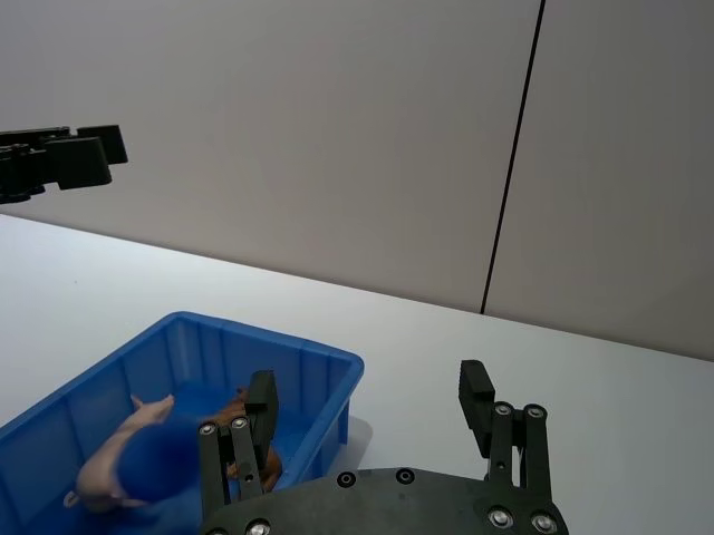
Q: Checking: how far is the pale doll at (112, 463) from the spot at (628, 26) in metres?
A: Estimated: 0.538 meters.
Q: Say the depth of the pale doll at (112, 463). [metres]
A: Around 0.273 meters.
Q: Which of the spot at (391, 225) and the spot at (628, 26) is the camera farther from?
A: The spot at (391, 225) lies farther out.
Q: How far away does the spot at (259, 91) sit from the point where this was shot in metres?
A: Roughly 0.528 meters from the viewpoint.
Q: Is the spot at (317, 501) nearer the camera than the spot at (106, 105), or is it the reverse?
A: I'd say the spot at (317, 501).
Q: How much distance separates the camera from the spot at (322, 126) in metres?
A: Roughly 0.522 meters from the viewpoint.
